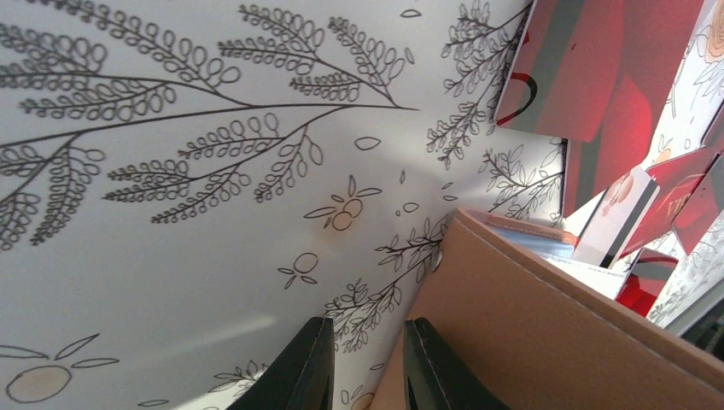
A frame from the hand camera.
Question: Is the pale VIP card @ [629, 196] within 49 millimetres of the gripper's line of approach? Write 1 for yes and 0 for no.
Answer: 0

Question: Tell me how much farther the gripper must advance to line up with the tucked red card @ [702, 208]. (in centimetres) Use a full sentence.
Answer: The gripper's remaining advance to be level with the tucked red card @ [702, 208] is 15.1 centimetres.

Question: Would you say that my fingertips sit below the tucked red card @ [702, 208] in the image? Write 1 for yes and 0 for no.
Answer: 1.

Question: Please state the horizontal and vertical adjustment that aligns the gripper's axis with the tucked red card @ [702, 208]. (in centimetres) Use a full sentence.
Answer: To center the tucked red card @ [702, 208] on the tool axis, the gripper moves 22.2 centimetres right and 3.4 centimetres down.

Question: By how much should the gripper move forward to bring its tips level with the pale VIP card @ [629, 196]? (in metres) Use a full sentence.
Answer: Depth-wise, along the approach, the pale VIP card @ [629, 196] lies in front of the fingers by 0.085 metres.

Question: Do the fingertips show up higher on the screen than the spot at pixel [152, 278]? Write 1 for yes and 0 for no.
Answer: 0.

